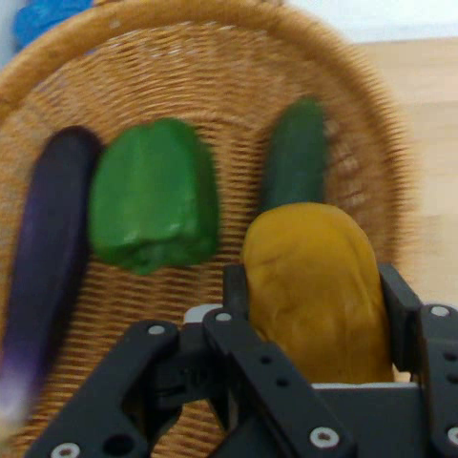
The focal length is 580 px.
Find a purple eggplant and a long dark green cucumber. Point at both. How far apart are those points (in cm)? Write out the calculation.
Purple eggplant: pixel (48, 267), depth ≈ 32.4 cm
Long dark green cucumber: pixel (296, 152), depth ≈ 31.4 cm
Difference across the image ≈ 15.1 cm
Depth difference = 32.4 − 31.4 = 1.0 cm
Straight-line distance = √(difference across the image² + depth difference²) = √(15.1² + 1.0²) = 15.1 cm
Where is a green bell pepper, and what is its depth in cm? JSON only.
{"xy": [153, 197], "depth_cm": 30.0}
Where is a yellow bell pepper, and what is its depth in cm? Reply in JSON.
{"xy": [320, 291], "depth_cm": 17.0}
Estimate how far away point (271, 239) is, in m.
0.184
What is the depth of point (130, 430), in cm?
10.2
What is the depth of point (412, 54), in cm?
37.9
